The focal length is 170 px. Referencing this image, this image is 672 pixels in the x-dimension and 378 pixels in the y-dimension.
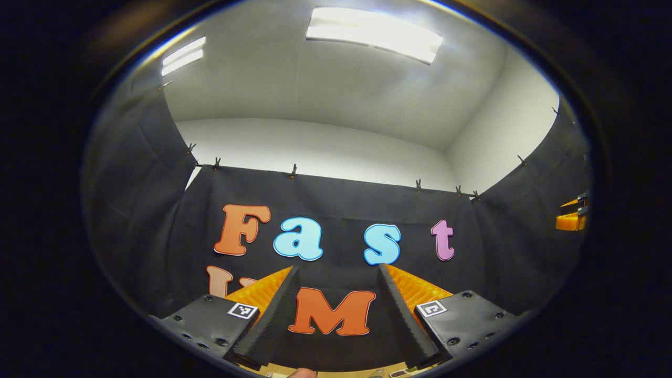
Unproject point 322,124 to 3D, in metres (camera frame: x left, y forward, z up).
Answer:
(0.171, 2.009, 0.974)

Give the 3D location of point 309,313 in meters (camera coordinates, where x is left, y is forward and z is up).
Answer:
(0.099, 0.457, -0.523)

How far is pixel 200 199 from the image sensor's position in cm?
66.5

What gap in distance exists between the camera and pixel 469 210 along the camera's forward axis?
0.841 meters

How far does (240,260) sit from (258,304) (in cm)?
65.2

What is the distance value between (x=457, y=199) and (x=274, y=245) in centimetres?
111.0

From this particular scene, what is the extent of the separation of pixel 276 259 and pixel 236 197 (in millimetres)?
404

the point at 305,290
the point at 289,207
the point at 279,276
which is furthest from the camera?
the point at 289,207

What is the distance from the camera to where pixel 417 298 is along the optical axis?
0.074 metres

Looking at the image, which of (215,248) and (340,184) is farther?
(340,184)

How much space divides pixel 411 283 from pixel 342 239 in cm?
60.8

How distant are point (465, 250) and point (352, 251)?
2.263 feet

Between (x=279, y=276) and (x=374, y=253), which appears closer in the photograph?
(x=279, y=276)

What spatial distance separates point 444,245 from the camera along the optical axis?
700 mm

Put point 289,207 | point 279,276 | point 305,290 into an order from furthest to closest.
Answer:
1. point 289,207
2. point 305,290
3. point 279,276

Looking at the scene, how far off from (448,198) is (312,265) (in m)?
0.910

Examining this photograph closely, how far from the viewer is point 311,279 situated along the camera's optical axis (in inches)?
21.96

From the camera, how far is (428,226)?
756 mm

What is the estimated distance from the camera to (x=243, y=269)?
1.761ft

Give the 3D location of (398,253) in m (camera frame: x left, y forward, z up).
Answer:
(-0.281, 0.662, -0.321)

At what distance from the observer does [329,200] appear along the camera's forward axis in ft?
2.554

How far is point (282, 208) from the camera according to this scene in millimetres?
728
